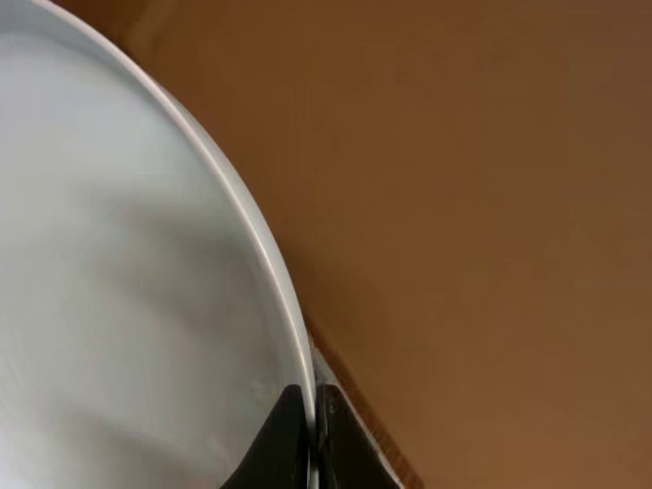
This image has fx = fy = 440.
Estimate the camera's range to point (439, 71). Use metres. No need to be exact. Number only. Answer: 0.28
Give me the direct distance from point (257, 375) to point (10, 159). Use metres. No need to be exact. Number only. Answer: 0.08
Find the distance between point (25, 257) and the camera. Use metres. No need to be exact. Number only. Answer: 0.11
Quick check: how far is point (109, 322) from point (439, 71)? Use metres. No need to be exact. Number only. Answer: 0.25
